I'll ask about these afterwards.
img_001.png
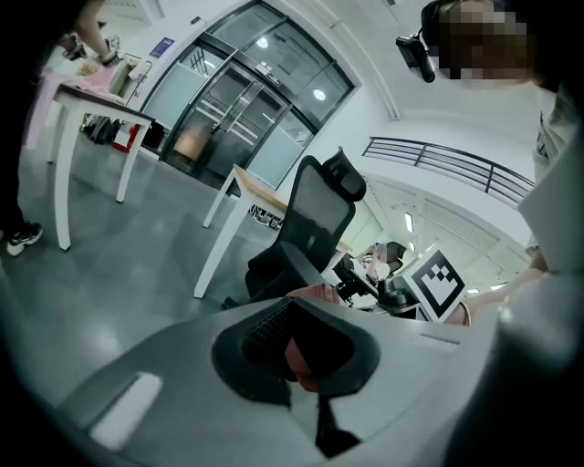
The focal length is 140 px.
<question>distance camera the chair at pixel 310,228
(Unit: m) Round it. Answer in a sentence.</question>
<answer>From where the picture was taken, the chair at pixel 310,228 is about 0.7 meters away.</answer>
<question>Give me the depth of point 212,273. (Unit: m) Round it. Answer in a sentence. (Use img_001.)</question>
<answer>Point 212,273 is at a depth of 0.6 meters.</answer>
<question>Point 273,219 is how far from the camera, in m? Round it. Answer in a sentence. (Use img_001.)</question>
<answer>Point 273,219 has a depth from the camera of 2.9 meters.</answer>
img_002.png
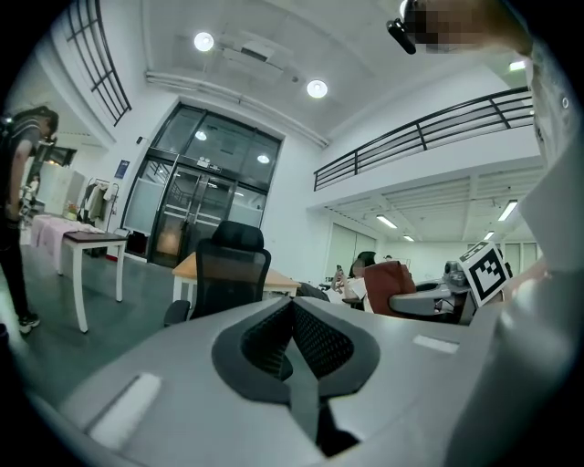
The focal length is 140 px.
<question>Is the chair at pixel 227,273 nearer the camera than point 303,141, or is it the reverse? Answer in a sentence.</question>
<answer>Between the chair at pixel 227,273 and point 303,141, the lens is nearest to the chair at pixel 227,273.</answer>
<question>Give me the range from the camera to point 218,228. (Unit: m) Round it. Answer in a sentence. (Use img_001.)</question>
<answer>From where the picture was taken, point 218,228 is about 1.5 meters away.</answer>
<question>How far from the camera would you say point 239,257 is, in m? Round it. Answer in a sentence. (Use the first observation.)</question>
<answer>From where the picture was taken, point 239,257 is about 1.3 meters away.</answer>
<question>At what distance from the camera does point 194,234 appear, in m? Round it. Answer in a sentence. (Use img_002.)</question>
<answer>The camera sees point 194,234 at a depth of 2.8 meters.</answer>
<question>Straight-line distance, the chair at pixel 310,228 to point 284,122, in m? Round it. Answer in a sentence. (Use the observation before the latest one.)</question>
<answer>The real-world distance between the chair at pixel 310,228 and point 284,122 is approximately 3.0 meters.</answer>
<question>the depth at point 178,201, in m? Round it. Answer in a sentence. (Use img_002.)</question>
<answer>As far as I can tell, point 178,201 is 2.7 meters from the camera.</answer>
